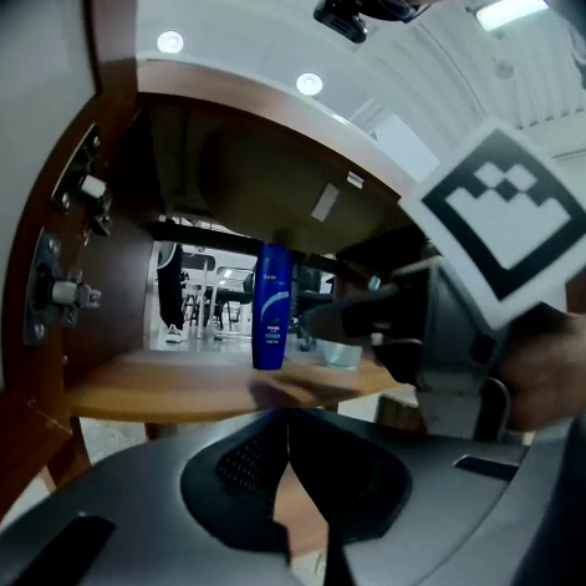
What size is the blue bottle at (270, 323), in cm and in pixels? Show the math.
Physical span: about 18.5 cm
Endpoints: (268, 369), (274, 243)
Span in pixels = sqrt((274 - 268)^2 + (369 - 243)^2) = 126 px
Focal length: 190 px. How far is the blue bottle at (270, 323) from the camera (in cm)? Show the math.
Depth = focal length * physical span / span in pixels = 190 * 18.5 / 126 = 27.9 cm
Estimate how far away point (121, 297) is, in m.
0.244
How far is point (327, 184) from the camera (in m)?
0.261
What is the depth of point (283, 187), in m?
0.256
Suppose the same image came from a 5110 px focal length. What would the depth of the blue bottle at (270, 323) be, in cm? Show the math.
Depth = focal length * physical span / span in pixels = 5110 * 18.5 / 126 = 750.3 cm
